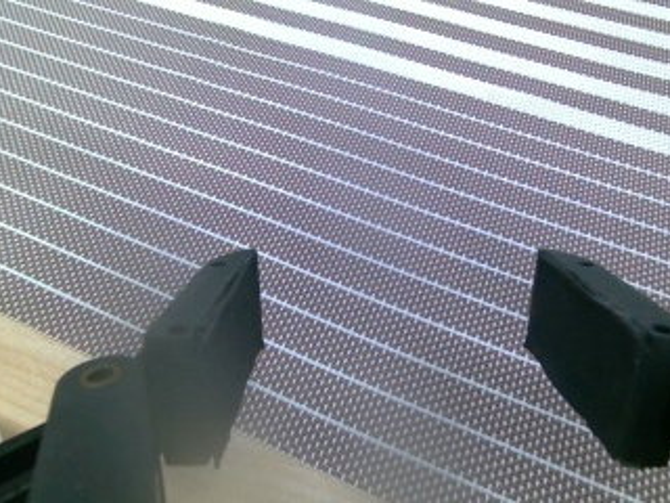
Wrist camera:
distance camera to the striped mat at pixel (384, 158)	173 mm
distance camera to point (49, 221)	163 mm
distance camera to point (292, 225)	159 mm
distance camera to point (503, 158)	171 mm
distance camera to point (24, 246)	159 mm
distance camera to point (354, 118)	183 mm
